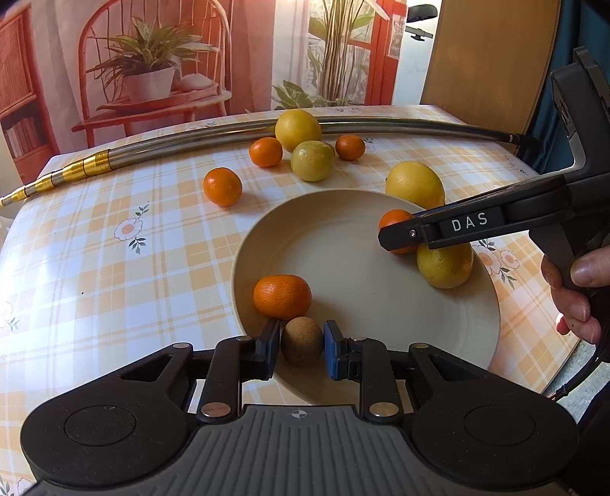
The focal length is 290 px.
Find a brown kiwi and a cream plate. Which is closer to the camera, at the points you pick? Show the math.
Brown kiwi: at (300, 340), depth ≈ 13.5 cm
Cream plate: at (343, 237), depth ≈ 24.2 cm
Depths: 13.5 < 24.2
Answer: brown kiwi
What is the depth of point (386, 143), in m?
0.400
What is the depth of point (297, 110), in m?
0.322
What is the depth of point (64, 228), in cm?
23.6
